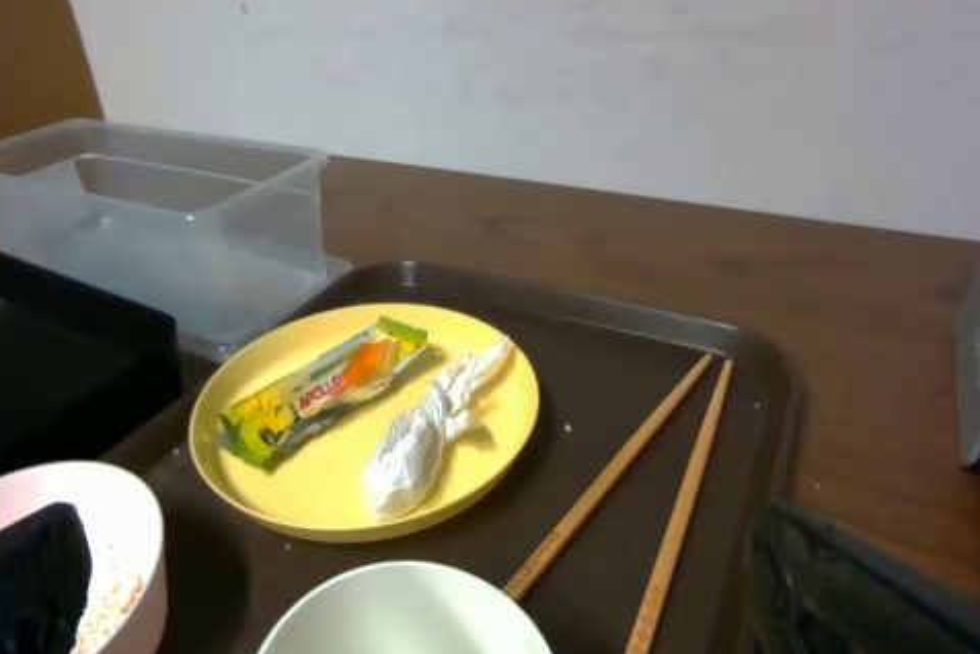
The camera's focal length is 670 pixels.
Q1. If pixels are streamed from the bottom row upward, does the white tissue arrive after the white cup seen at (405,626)?
A1. yes

Q2. A caption banner slides in from one edge of the photo. From which edge, bottom or top, must it come to cover the white cup before the white tissue?
A2. bottom

